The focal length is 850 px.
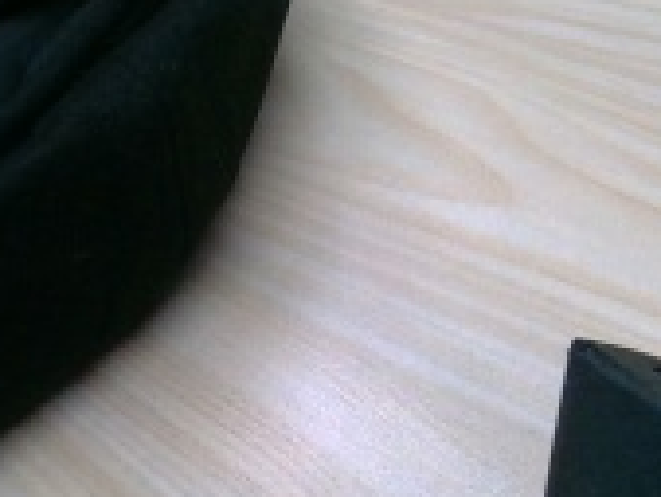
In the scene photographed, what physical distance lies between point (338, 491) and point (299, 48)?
0.435ft

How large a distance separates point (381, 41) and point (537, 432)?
122 mm

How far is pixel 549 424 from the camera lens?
16.5cm

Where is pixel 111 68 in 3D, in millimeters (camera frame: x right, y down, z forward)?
(-43, -35, 163)

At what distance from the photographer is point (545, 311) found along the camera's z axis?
0.596 feet

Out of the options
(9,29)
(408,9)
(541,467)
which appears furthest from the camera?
(408,9)

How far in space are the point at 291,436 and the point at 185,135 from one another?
0.06 meters

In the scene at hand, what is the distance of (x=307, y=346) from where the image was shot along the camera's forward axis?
0.18 meters

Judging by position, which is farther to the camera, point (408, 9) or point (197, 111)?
point (408, 9)

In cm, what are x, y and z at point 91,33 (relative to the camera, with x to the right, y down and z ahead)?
(-4.7, -4.2, 16.5)

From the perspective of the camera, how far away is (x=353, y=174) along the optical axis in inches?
8.32

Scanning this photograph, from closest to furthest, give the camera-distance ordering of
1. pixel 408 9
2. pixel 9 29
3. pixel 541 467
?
pixel 541 467
pixel 9 29
pixel 408 9

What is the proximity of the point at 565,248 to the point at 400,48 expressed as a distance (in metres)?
0.08

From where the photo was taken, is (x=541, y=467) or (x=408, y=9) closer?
(x=541, y=467)

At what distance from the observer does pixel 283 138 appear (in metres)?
0.22

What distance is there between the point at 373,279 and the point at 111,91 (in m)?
0.07

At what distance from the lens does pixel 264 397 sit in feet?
0.57

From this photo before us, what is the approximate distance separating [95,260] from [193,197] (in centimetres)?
2.7

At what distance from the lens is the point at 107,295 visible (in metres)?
0.17

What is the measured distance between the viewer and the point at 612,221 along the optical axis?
0.20 m

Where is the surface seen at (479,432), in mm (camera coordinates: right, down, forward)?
(27, 35, 165)

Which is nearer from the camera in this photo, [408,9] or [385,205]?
[385,205]

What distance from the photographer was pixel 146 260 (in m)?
0.18
